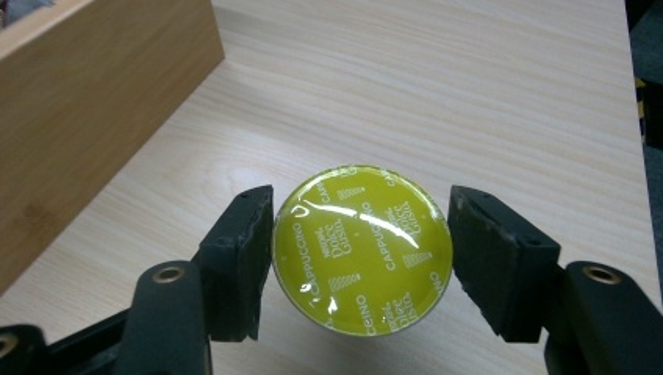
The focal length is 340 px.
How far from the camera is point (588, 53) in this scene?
0.256m

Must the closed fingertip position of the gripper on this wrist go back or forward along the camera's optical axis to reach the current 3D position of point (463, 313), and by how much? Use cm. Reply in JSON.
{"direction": "forward", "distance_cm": 3.5}

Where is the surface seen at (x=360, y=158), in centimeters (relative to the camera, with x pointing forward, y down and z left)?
(19.2, -1.6, -1.7)

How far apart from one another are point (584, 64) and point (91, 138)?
1.046 feet

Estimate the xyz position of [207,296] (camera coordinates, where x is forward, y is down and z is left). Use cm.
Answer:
(6.7, 2.2, 2.4)

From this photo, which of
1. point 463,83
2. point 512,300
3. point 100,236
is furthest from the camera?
point 463,83

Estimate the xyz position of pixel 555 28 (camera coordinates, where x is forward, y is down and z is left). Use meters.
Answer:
(0.273, -0.128, -0.182)

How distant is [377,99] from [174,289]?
18.6 cm

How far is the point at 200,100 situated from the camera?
0.696 ft

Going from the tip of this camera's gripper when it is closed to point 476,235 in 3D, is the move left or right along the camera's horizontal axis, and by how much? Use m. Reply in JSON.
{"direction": "right", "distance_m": 0.026}

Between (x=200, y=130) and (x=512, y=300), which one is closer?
(x=512, y=300)

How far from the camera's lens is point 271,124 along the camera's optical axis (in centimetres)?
20.4

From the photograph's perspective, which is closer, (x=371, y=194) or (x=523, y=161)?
(x=371, y=194)

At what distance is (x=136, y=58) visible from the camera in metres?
0.166

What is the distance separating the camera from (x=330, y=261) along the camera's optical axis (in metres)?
0.083

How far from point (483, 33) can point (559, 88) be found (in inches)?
2.84

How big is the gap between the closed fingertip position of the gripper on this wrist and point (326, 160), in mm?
82

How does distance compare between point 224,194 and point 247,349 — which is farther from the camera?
point 224,194

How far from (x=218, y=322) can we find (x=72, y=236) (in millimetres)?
134

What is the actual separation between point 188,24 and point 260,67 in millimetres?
53

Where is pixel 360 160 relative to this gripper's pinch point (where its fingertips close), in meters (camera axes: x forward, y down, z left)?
(0.079, -0.022, -0.008)

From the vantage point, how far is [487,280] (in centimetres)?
7.6

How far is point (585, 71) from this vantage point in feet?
0.801

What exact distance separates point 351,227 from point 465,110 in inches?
6.49

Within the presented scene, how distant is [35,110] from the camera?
0.430ft

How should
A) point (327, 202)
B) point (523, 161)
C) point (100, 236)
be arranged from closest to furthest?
point (327, 202), point (100, 236), point (523, 161)

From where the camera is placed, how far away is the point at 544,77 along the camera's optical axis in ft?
0.783
